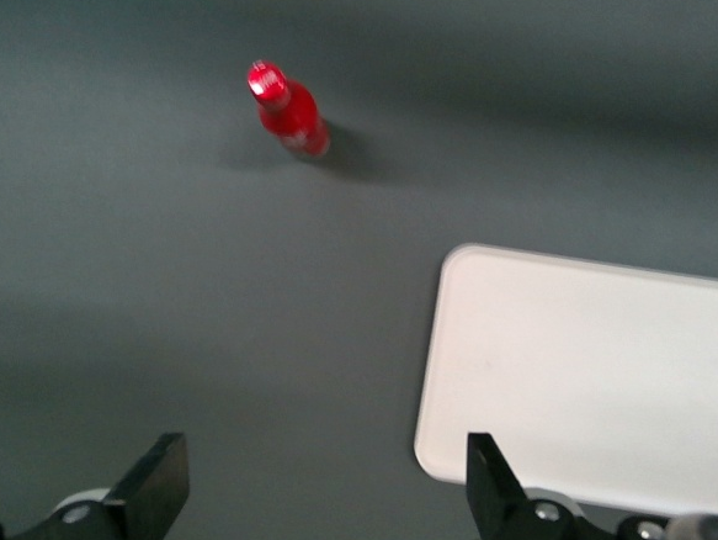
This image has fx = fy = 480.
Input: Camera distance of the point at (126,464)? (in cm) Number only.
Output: 55.5
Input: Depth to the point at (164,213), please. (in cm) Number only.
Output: 53.8
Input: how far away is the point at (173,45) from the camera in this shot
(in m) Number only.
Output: 0.527
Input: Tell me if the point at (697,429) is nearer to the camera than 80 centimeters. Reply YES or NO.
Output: YES.
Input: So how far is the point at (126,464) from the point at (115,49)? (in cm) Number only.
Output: 48.0
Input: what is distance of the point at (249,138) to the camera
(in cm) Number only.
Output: 53.1
